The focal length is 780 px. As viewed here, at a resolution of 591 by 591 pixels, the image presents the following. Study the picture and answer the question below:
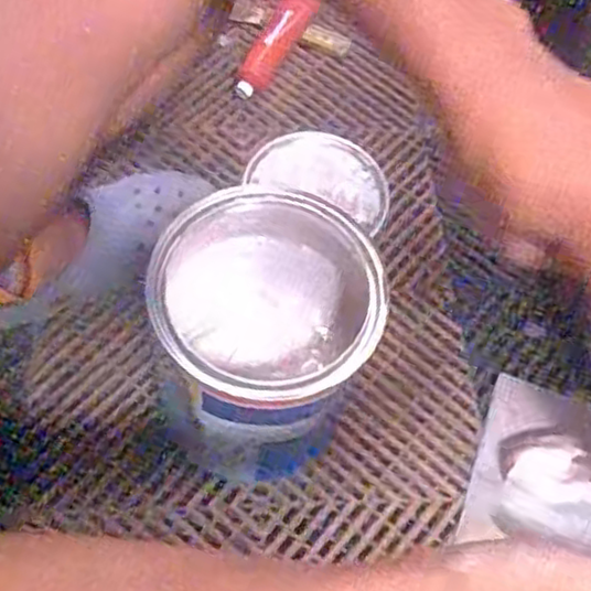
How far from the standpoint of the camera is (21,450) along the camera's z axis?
2.151ft

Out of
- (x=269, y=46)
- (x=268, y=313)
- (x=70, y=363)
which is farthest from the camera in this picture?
(x=269, y=46)

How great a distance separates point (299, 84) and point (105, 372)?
40.1 cm

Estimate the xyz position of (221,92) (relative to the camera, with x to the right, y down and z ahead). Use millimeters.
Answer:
(-84, -230, 864)

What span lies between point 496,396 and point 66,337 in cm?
43.3

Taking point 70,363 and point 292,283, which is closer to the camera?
point 292,283

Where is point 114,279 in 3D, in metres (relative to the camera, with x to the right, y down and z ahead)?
(-0.167, -0.015, 0.706)

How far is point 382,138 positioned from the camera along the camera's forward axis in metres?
0.852

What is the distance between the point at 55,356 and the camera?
0.690 meters

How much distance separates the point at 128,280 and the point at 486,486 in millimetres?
430

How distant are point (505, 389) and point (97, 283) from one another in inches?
16.87

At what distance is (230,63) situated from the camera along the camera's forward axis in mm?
884

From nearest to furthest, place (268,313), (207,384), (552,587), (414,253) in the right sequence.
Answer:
(552,587), (207,384), (268,313), (414,253)

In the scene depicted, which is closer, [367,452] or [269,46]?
[367,452]

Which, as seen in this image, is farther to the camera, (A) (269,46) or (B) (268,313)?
(A) (269,46)

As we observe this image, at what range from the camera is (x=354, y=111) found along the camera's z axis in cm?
86.7

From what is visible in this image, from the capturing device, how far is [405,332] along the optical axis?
0.753m

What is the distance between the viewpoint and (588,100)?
1.037ft

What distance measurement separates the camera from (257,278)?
62.0cm

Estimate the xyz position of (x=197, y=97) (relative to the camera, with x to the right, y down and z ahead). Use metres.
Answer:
(-0.109, -0.222, 0.857)

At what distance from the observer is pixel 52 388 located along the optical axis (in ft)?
2.237

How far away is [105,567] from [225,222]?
0.305m

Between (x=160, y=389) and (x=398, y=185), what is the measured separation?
33.5 cm
